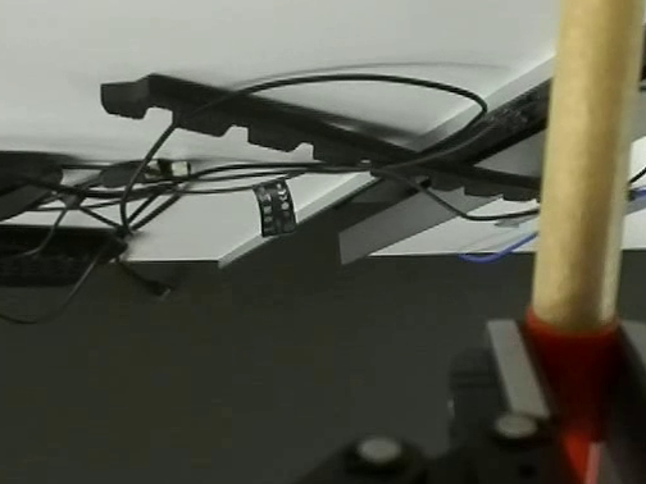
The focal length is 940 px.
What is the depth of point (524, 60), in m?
0.543
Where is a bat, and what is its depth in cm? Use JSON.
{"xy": [600, 95], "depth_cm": 14.3}
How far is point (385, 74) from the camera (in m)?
0.522
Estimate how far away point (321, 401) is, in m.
1.152
